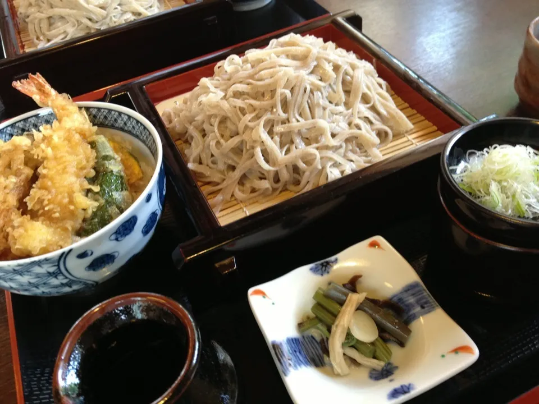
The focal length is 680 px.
What's the depth to the shrimp tempura at (55,174) in mm? Roughly is fine. Format: JSON -> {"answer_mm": 368}
Roughly how far is the bamboo draining mat at (389,150) from the shrimp tempura at (55,174) in the actual scene in mm? Roughly is fine. Format: JSON -> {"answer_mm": 228}
Based on this photo, what's the distance between the soba noodle at (283,119) and the spot at pixel (17,189) in mm? Roughly is fine. Format: JSON -> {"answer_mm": 179}
Depth-wise, the soba noodle at (283,119) or the spot at pixel (198,252): which comes first? Format: JSON -> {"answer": "spot at pixel (198,252)"}
Between the spot at pixel (17,189) and the spot at pixel (433,97), which is at greater depth? Format: JSON -> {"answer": "spot at pixel (433,97)"}
What's the distance between the spot at pixel (433,97) and the spot at pixel (198,252) in mm? Roughly is fine. Format: JSON -> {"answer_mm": 202}
How much larger is the depth of the bamboo draining mat at (389,150) than that of the spot at pixel (482,237) in mm? Roughly is fine. Format: JSON -> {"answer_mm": 123}
